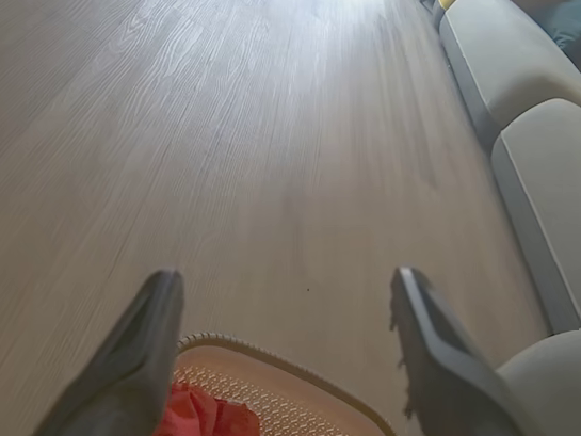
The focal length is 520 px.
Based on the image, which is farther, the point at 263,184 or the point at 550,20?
the point at 550,20

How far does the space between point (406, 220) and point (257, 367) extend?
30.83 inches

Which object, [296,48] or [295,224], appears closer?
[295,224]

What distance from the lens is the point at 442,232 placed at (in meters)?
1.301

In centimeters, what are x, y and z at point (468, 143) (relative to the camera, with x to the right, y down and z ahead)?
(64.3, -27.0, 188.2)

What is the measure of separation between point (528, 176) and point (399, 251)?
2.274 ft

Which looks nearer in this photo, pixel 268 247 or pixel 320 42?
pixel 268 247

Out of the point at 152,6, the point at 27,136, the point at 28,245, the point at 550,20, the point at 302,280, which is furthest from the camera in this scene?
the point at 550,20

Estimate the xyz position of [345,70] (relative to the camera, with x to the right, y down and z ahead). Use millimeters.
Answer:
(169, -454, 1614)

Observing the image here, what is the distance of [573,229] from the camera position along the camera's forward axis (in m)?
1.327

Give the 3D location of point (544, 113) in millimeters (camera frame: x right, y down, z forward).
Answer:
(817, -338, 1666)

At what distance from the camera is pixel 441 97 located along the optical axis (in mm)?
2038

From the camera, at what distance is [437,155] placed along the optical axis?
161.5 cm

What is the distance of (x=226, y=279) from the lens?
2.546ft

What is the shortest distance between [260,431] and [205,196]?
412 millimetres

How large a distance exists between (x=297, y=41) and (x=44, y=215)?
1.078 m

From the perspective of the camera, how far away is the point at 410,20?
2595 mm

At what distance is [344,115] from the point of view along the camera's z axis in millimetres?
1403

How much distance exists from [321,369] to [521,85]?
1506mm

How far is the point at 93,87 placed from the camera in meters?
0.880

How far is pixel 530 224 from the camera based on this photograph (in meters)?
1.486

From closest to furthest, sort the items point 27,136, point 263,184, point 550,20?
point 27,136 → point 263,184 → point 550,20

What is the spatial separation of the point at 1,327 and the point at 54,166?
0.257 metres
